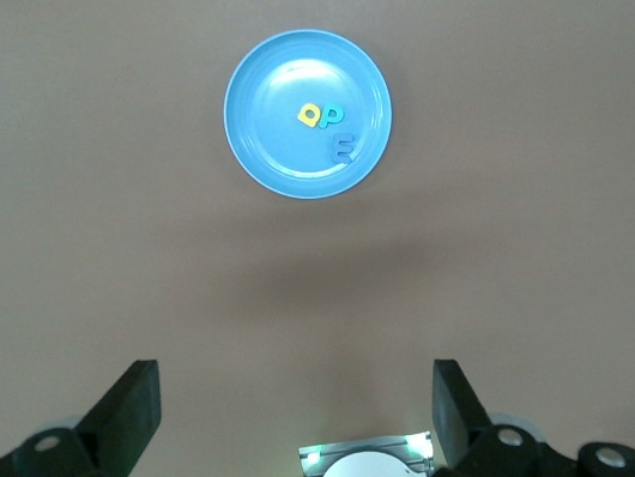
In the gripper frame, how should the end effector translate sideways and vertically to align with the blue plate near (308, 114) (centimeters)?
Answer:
1.3 cm to the left, 12.4 cm up
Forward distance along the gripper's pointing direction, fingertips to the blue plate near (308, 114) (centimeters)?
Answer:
41.1 cm
